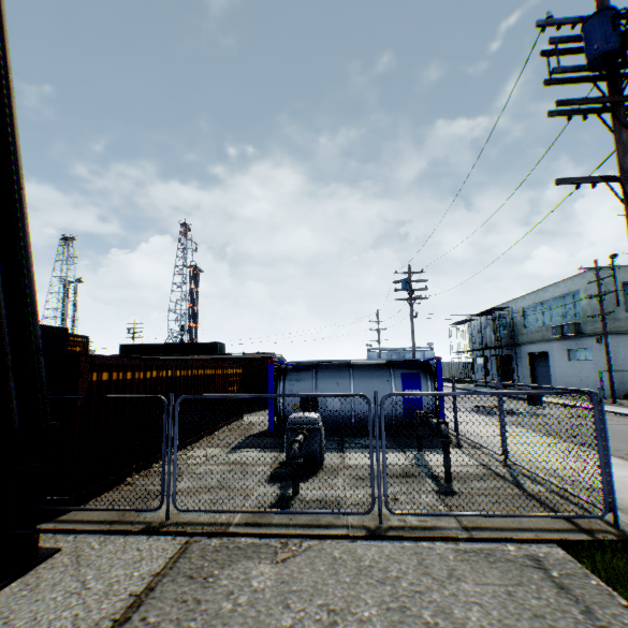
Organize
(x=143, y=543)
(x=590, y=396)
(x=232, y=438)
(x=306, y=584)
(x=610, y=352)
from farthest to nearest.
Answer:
1. (x=610, y=352)
2. (x=232, y=438)
3. (x=590, y=396)
4. (x=143, y=543)
5. (x=306, y=584)

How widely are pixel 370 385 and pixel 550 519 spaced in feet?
26.3

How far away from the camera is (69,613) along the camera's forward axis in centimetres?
294

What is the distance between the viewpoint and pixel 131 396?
20.8 feet

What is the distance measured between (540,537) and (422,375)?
8.55m

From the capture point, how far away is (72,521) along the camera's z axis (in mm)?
5949

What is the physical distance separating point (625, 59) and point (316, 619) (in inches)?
393

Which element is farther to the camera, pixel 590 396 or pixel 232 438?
pixel 232 438

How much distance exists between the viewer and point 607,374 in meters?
25.8

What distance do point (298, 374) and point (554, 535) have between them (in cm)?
984

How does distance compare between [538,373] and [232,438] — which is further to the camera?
[538,373]

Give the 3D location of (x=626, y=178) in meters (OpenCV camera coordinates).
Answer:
(5.58, -2.40, 6.31)

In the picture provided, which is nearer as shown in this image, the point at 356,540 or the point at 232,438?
the point at 356,540

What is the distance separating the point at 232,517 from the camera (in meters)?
6.02

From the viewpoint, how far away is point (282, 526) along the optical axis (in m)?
5.66

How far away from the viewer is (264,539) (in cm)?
424

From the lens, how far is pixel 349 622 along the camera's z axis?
2.82 m

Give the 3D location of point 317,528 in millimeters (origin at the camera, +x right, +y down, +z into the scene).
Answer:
(47, 3571, 5575)

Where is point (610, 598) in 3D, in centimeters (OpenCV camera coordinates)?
(270, 261, 309)

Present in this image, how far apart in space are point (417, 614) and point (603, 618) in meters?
1.55

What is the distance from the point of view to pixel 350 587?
327cm

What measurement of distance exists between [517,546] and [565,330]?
31.3m

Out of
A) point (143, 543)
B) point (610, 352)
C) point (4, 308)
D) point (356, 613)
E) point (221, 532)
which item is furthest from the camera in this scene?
point (610, 352)
